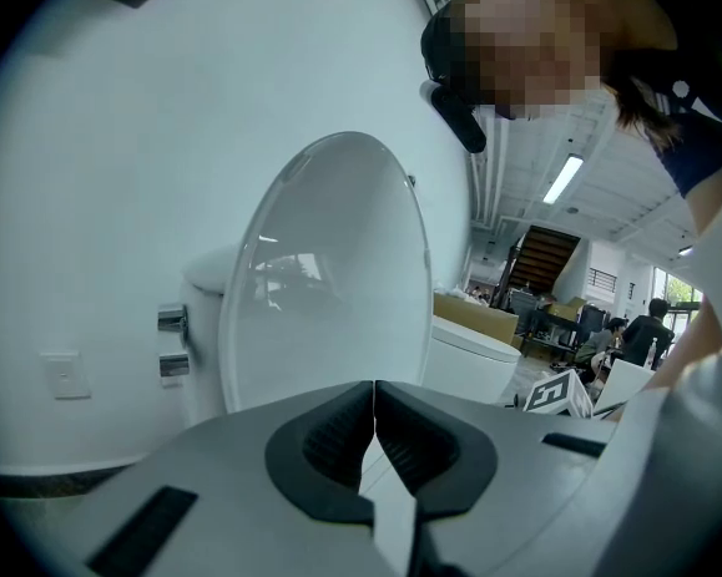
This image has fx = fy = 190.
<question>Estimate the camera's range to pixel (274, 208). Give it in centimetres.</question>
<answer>12.2</answer>
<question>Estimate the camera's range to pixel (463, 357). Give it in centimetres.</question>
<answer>82.0</answer>
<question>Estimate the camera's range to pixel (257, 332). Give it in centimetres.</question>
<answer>11.9</answer>
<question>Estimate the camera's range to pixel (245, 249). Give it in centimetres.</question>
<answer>10.4</answer>
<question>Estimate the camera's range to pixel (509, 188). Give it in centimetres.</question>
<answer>270.7</answer>
